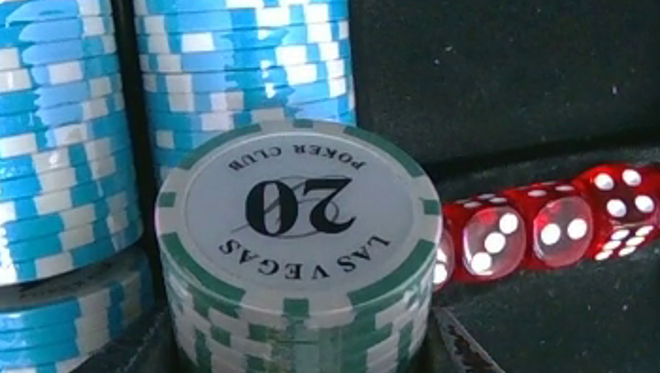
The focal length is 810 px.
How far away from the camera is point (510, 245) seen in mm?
183

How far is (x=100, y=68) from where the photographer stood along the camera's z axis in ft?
0.448

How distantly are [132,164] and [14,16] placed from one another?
35 millimetres

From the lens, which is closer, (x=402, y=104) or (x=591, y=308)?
(x=402, y=104)

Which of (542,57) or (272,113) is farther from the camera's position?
(542,57)

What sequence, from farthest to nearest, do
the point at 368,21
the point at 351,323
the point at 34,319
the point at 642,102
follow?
the point at 642,102, the point at 368,21, the point at 34,319, the point at 351,323

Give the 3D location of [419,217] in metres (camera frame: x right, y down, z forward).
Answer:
(0.012, 0.004, 0.111)

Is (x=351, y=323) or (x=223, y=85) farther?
(x=223, y=85)

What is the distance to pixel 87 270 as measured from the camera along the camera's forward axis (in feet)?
0.478

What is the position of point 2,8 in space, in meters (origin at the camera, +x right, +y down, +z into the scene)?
(-0.049, -0.027, 0.123)

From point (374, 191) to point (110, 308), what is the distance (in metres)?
0.054

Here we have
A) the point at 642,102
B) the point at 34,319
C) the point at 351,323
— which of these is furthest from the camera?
the point at 642,102

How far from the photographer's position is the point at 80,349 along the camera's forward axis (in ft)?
0.445

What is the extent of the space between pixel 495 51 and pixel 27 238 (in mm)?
117

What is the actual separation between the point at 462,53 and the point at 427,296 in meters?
0.096

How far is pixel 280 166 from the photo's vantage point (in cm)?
11.9

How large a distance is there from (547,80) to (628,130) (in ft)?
0.095

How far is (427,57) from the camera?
0.623 feet

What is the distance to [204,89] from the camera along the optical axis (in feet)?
0.452

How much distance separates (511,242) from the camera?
7.20 inches

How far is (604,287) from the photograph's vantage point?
0.717 feet

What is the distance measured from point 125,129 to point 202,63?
0.77 inches

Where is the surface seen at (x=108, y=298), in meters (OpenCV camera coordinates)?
(-0.038, 0.019, 0.139)
